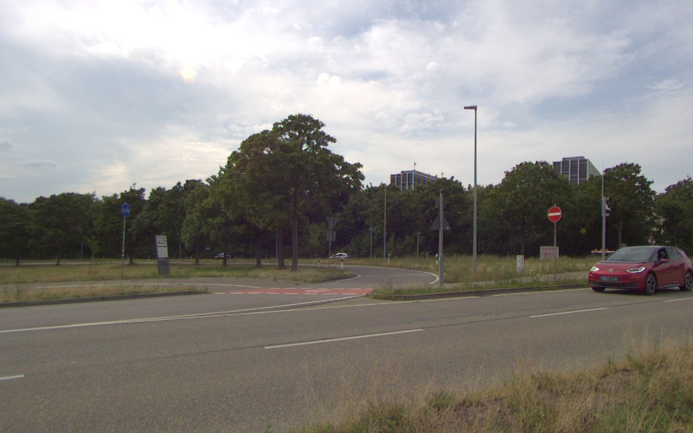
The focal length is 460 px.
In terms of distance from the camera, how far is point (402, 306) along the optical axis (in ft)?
35.5

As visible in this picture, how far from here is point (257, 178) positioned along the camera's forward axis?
1206 inches

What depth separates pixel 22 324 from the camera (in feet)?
28.3

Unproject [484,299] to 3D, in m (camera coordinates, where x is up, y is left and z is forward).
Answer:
(-2.16, -3.71, 12.36)

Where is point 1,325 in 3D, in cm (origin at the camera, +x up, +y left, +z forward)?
(-202, 667, 860)

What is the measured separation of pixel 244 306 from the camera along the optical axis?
1133 cm

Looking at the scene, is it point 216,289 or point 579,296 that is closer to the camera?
point 579,296

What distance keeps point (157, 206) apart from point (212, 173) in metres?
22.2

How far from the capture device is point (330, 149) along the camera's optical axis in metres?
33.1

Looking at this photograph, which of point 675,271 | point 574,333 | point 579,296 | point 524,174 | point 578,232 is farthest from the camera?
point 578,232

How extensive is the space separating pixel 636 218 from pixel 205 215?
177 feet

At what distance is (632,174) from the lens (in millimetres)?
54855

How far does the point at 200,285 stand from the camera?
17.1m

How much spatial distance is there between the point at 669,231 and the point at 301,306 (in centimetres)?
6702

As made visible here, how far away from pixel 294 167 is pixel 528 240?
50.0 m

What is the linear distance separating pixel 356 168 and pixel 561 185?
117 ft

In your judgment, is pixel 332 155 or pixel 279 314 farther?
pixel 332 155

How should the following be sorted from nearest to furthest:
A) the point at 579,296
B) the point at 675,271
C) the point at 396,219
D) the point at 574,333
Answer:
the point at 574,333
the point at 579,296
the point at 675,271
the point at 396,219

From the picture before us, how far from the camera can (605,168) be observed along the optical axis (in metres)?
57.1

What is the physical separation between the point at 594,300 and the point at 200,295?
11330 millimetres

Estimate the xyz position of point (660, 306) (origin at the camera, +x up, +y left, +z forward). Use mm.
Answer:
(-2036, -7344, 10813)

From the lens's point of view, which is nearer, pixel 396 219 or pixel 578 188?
pixel 396 219

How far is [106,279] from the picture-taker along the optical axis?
18.3 metres
